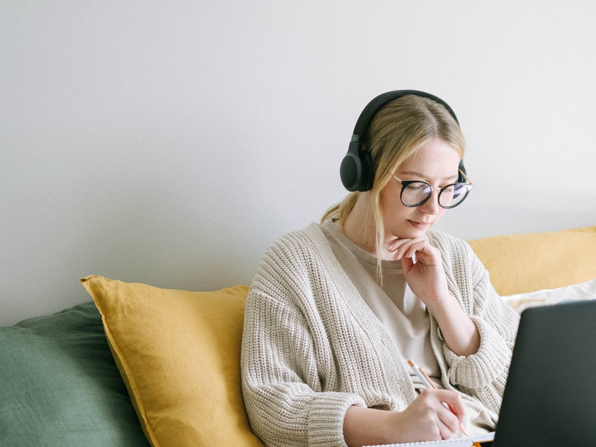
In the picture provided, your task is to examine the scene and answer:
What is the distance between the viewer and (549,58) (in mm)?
1987

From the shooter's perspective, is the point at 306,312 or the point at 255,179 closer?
the point at 306,312

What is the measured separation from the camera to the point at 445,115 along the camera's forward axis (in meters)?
1.27

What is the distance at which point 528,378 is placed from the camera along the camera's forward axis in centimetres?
63

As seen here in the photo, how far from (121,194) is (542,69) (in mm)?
1550

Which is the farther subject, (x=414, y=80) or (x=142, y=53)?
(x=414, y=80)

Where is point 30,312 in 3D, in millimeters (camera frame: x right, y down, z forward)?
(-642, 214, 1283)

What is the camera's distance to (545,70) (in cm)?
199

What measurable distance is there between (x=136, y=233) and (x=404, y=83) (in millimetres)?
976

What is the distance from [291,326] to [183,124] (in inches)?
24.9

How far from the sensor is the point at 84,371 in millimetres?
1072

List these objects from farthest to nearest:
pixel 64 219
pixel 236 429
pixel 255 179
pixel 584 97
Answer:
pixel 584 97 > pixel 255 179 > pixel 64 219 > pixel 236 429

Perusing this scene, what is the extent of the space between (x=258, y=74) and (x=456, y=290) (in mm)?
797

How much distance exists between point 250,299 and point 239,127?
0.55m

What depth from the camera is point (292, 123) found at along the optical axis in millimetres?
1612

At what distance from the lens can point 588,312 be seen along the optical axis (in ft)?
2.05

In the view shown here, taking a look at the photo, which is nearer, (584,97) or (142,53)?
(142,53)

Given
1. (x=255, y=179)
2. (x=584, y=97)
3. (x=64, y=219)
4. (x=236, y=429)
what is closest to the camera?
(x=236, y=429)

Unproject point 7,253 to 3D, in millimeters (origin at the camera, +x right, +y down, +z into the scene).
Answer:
(-673, 70, 1239)

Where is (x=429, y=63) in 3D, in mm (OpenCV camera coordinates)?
(434, -528, 1796)

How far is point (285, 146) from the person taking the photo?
1.61 metres

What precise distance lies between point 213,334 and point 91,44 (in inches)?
29.4

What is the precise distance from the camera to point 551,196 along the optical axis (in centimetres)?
210
